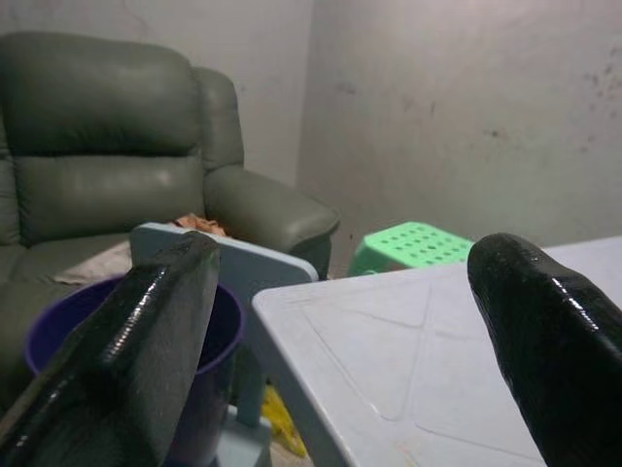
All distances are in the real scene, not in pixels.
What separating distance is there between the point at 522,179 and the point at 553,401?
948 millimetres

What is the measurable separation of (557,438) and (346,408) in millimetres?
182

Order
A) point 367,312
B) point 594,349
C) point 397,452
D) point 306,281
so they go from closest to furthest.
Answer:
point 594,349, point 397,452, point 367,312, point 306,281

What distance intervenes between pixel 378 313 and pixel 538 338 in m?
0.266

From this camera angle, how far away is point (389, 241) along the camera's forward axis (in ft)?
2.923

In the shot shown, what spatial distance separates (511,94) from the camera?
0.900 m

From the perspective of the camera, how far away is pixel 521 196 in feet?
2.952

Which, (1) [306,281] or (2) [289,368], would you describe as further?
(1) [306,281]

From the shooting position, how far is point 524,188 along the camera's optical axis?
89.3cm

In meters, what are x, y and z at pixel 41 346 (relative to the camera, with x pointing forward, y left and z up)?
(0.549, 0.378, -0.164)

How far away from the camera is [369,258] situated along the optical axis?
875mm

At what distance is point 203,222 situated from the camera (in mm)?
1146

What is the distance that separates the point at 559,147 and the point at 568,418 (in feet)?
3.068

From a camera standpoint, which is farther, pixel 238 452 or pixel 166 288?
pixel 238 452

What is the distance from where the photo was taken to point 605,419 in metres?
0.060

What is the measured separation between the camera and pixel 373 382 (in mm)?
257

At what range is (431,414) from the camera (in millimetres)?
239

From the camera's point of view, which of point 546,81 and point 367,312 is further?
point 546,81

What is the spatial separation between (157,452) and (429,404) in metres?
0.217

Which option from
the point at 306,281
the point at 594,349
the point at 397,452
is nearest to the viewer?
the point at 594,349

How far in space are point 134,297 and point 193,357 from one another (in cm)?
2.5

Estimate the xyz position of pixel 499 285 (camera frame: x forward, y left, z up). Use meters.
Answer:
(0.086, -0.041, -0.012)

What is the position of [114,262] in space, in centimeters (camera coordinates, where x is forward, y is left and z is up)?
(96.8, 48.6, -8.1)
